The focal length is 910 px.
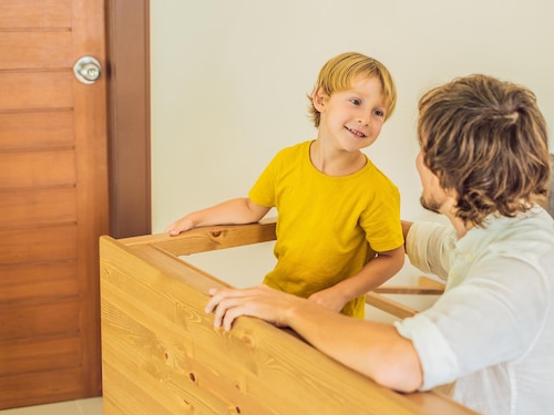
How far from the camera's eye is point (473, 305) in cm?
133

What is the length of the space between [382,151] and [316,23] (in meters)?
0.55

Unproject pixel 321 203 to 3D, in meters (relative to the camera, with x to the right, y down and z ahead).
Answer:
(0.11, -0.01, 2.15)

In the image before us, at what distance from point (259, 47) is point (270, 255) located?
709 millimetres

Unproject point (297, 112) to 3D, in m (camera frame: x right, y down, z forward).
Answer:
(0.07, -0.32, 3.09)

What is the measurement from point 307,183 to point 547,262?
2.78 ft

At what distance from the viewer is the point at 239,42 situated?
9.61ft

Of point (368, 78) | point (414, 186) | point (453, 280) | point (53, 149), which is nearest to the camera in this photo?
point (453, 280)

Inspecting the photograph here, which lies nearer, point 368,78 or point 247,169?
point 368,78

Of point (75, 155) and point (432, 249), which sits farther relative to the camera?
point (75, 155)

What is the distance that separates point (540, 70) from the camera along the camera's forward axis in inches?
138

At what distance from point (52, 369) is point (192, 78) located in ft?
3.41

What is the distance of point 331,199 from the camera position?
2.14 meters

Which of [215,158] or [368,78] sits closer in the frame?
[368,78]

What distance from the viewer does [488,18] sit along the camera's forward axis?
334 centimetres

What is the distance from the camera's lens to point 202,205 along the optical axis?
2.98 meters

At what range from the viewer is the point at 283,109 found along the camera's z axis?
3064 mm

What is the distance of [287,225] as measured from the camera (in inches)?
86.5

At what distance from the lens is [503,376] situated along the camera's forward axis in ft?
4.83

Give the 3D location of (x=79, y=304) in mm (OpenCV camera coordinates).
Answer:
(-633, 312, 2932)

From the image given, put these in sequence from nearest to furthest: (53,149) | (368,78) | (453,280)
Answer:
(453,280), (368,78), (53,149)

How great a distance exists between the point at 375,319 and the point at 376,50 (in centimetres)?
104

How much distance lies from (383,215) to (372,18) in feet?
4.07
